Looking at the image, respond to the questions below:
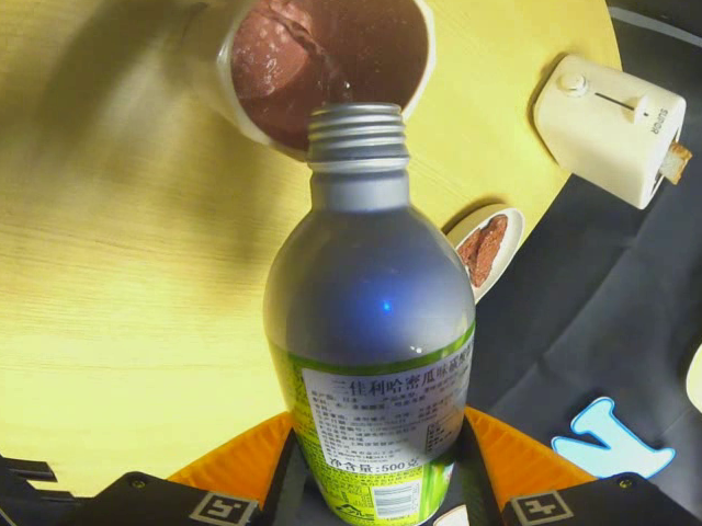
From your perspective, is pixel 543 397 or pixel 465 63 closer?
pixel 465 63

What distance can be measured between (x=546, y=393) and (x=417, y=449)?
2.143 ft

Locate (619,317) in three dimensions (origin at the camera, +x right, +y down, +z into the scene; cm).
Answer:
(49.8, 11.5, 52.8)

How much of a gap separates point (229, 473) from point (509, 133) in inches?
17.52

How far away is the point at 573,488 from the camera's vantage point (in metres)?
0.062

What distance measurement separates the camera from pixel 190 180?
22.3 centimetres

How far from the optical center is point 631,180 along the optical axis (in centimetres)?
31.6

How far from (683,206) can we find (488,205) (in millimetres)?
458

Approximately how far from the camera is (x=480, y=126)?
342mm

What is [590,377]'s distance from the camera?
54.2cm

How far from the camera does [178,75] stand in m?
0.174

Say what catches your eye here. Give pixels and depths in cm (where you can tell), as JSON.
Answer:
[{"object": "aluminium bottle", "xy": [370, 311], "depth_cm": 8.1}, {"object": "round wooden desk", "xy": [33, 225]}, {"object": "white cup", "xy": [242, 98]}]

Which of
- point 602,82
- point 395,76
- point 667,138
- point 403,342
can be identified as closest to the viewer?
point 403,342

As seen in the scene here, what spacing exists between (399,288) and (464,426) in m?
0.082

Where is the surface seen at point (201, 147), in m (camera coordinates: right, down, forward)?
(-0.101, -0.088, 0.214)

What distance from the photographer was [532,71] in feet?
1.068

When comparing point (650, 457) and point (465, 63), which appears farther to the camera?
point (650, 457)

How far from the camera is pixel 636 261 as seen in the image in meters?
0.520
